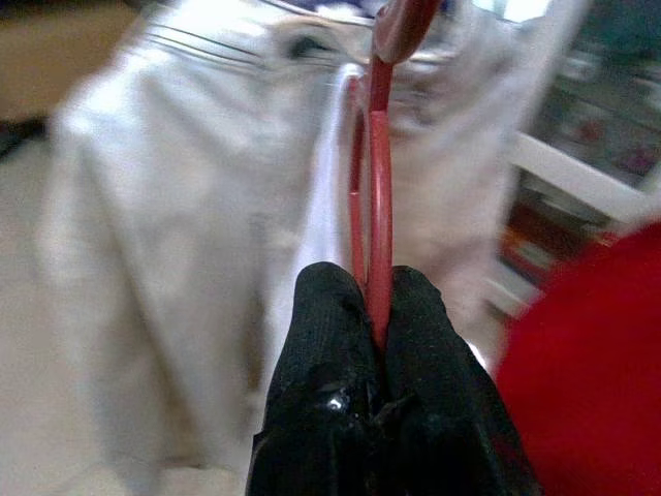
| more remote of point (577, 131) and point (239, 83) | point (577, 131) |
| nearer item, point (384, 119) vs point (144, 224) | point (384, 119) |
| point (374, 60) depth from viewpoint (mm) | 87 |
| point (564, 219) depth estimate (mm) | 865 |
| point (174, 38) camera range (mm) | 212 |
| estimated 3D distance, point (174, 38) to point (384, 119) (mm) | 169 |
